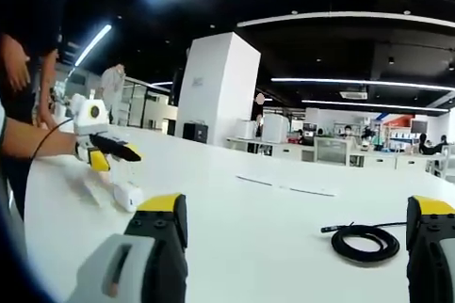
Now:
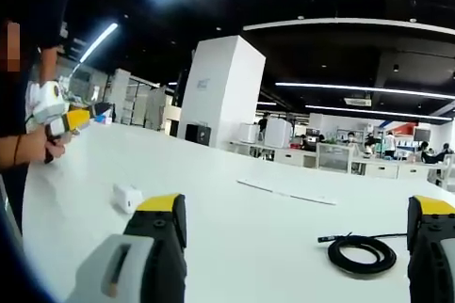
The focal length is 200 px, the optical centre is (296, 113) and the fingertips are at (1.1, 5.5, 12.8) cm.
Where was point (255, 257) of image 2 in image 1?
[258, 249]
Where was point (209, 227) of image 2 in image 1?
[210, 223]
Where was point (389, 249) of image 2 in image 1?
[392, 237]
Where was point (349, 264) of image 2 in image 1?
[353, 253]
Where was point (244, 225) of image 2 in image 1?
[246, 219]
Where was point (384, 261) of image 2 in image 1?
[388, 248]
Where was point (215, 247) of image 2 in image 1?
[217, 242]
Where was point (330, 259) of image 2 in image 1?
[334, 248]
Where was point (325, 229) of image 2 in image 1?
[326, 219]
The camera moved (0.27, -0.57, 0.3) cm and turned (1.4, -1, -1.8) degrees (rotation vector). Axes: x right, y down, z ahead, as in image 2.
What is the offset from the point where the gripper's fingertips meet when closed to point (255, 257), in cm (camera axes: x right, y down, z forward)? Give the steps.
Same point in image 1: (258, 249)
Lens distortion: too large to triangulate
Estimated depth ≈ 19.1 cm
Right of the camera ≈ -4.9 cm
Down from the camera ≈ 17.4 cm
From the fingertips = (right, down, depth) − fingertips = (-4.9, 17.4, 19.1) − (1.1, 5.5, 12.8) = (-6.0, 11.9, 6.3) cm
Between the fingers? no
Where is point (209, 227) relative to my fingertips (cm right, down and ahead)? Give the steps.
Same point in image 1: (210, 223)
Lens distortion: too large to triangulate
Estimated depth ≈ 24.1 cm
Right of the camera ≈ -13.0 cm
Down from the camera ≈ 16.9 cm
From the fingertips = (right, down, depth) − fingertips = (-13.0, 16.9, 24.1) − (1.1, 5.5, 12.8) = (-14.1, 11.4, 11.3) cm
Between the fingers? no
